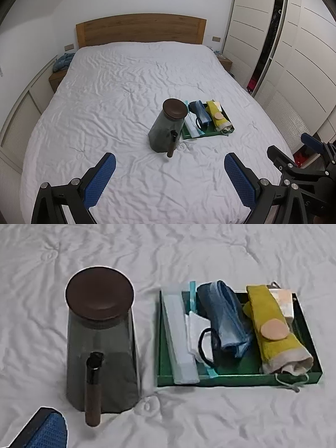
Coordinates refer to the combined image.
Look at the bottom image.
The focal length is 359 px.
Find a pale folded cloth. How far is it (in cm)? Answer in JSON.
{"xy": [179, 338], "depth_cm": 61.2}
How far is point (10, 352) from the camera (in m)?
0.586
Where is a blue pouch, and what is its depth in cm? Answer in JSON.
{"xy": [225, 318], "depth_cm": 64.4}
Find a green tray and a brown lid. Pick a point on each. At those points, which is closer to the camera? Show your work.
Green tray: pixel (168, 376), depth ≈ 57.4 cm
Brown lid: pixel (100, 294), depth ≈ 42.3 cm
Depths: 42.3 < 57.4
Closer: brown lid
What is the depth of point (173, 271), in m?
0.808
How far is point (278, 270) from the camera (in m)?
0.848
